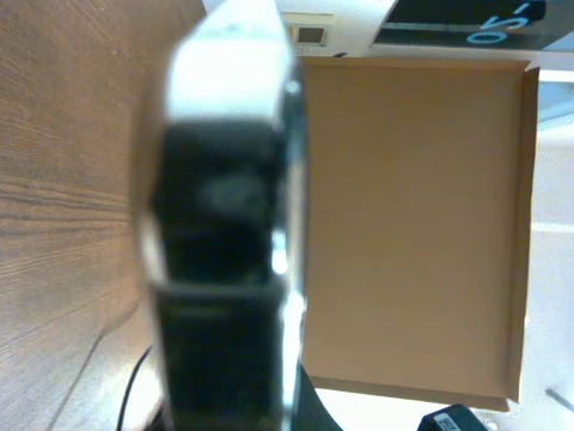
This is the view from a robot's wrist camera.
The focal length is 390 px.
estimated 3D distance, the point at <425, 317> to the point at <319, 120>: 57.7 cm
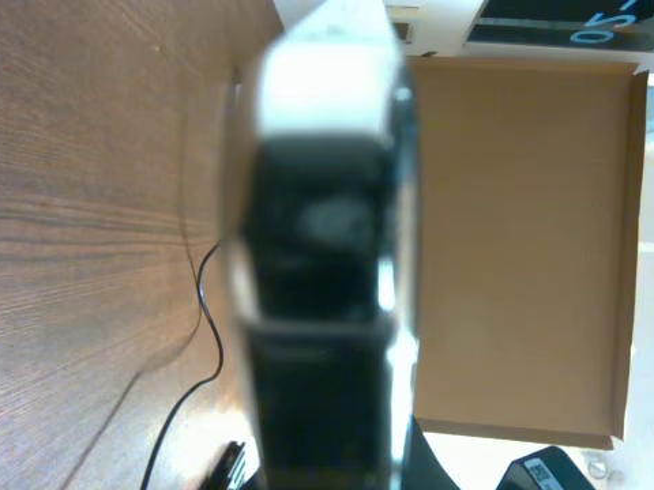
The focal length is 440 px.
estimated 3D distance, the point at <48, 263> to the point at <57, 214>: 3.0 cm
